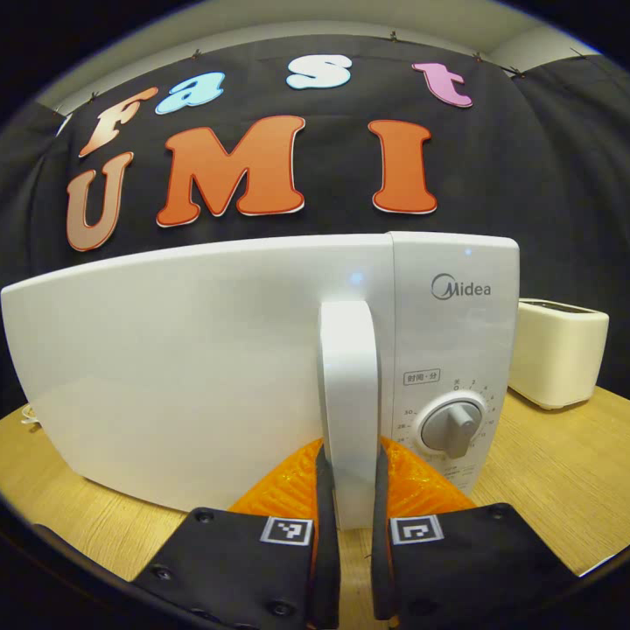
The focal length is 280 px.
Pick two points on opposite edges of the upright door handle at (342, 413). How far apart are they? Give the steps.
True size: about 2.2 cm
Edges: (321, 414), (378, 412)
Apparent size = sqrt((378 - 321)^2 + (414 - 412)^2) = 57 px
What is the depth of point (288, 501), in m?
0.081
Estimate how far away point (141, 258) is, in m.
0.108
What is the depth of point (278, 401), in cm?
12.8
